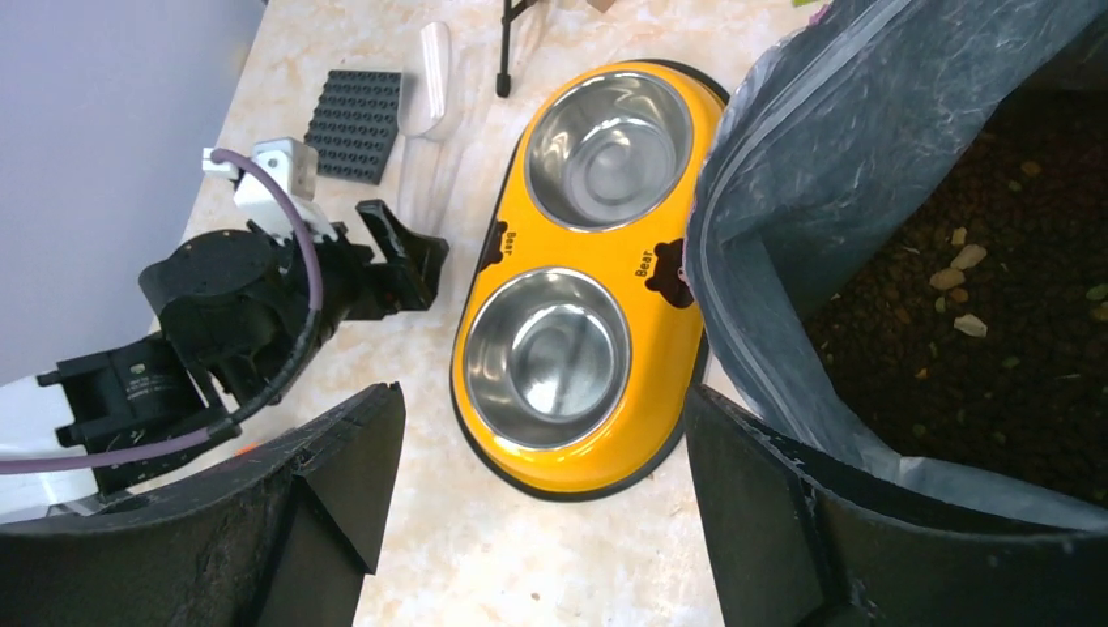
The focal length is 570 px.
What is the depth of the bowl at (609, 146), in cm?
44.2
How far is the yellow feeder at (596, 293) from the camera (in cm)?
45.4
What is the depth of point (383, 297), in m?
0.454
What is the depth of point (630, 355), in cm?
40.2
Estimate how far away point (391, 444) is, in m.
0.137
